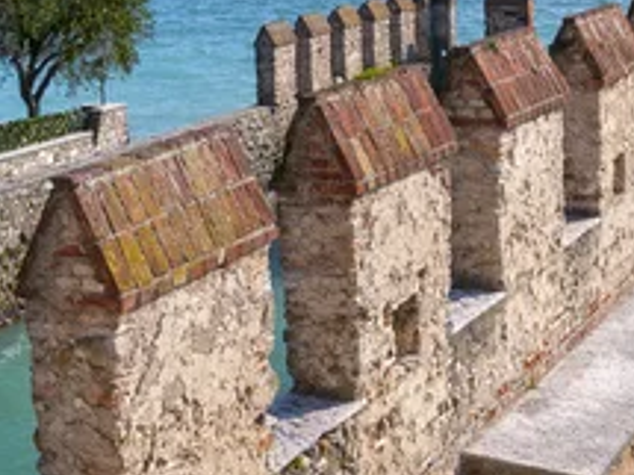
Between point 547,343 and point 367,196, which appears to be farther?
point 547,343

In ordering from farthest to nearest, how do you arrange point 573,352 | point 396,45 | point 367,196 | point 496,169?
1. point 396,45
2. point 573,352
3. point 496,169
4. point 367,196

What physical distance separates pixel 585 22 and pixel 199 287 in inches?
168

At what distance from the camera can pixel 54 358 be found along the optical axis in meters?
4.88

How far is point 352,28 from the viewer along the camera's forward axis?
26.4 m

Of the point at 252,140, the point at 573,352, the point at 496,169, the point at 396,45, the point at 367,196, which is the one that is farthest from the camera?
the point at 396,45

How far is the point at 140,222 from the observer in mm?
4856

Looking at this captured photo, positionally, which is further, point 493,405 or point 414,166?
point 493,405

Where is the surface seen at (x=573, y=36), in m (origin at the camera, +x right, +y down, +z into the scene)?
(1.46, -1.14, 8.69)

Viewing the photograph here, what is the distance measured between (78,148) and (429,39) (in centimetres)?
831

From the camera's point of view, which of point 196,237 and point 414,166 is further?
point 414,166

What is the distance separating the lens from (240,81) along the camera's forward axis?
48.6 metres

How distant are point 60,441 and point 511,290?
3501 millimetres

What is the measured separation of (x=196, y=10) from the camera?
7350cm

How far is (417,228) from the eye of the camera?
6720 millimetres

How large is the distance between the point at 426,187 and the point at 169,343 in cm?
208

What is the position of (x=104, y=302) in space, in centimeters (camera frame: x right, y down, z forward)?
(-65, 20, 471)

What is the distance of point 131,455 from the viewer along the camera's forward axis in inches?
193

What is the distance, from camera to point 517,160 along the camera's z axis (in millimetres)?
7788

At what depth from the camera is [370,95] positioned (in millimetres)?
6359

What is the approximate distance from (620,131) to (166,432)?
5114 millimetres

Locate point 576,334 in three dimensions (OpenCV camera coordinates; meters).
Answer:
(1.53, 0.57, 9.11)

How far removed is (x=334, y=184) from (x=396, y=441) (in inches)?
50.9
